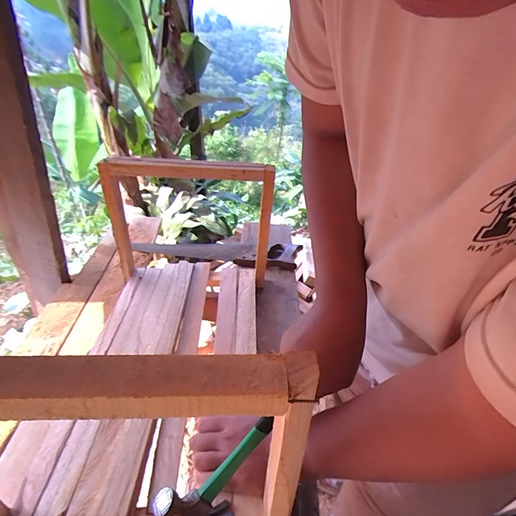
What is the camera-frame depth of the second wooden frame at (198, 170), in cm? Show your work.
Opposite edges: (104, 200), (273, 200)
Real size parallel to the image plane ≈ 36.3 cm
Size in the image = 273 - 104 = 169 px
Focal length ≈ 320 px
Distance from the camera = focal length × real size / size in the image = 320 × 36.3 / 169 = 68.7 cm
